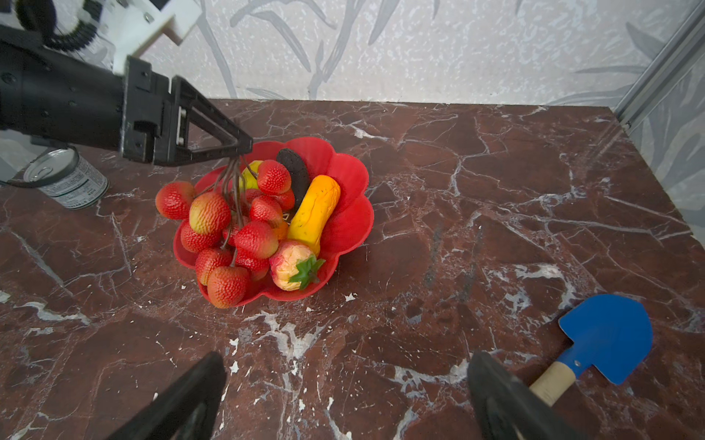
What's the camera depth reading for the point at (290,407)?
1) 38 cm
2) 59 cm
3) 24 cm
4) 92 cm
3

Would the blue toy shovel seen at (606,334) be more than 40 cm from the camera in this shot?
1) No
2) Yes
1

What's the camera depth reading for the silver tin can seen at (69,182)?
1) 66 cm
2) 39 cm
2

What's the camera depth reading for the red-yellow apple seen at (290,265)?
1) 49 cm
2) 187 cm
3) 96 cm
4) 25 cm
4

